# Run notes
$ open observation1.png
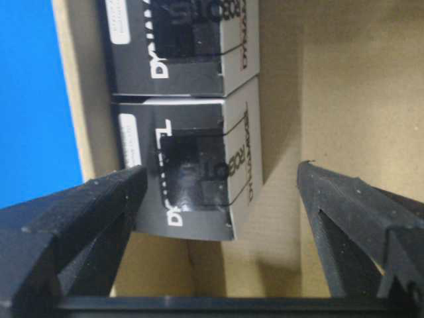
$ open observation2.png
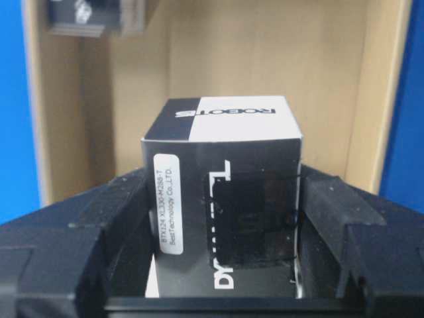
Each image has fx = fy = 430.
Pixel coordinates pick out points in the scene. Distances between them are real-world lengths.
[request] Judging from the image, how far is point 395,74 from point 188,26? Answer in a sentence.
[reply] The real-world distance between point 395,74 and point 188,26 is approximately 147mm.
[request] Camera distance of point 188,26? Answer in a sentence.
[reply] The camera sees point 188,26 at a depth of 313mm.
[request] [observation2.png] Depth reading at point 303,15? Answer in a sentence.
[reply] From the lens, point 303,15 is about 302mm away.
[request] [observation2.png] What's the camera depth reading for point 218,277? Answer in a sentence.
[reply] Point 218,277 is at a depth of 138mm.
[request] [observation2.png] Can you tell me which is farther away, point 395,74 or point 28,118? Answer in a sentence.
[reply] Given point 395,74 and point 28,118, the farther one from the lens is point 28,118.
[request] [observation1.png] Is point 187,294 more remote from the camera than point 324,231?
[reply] Yes
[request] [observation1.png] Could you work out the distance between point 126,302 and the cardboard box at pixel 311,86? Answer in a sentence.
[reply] The distance of point 126,302 from the cardboard box at pixel 311,86 is about 142mm.
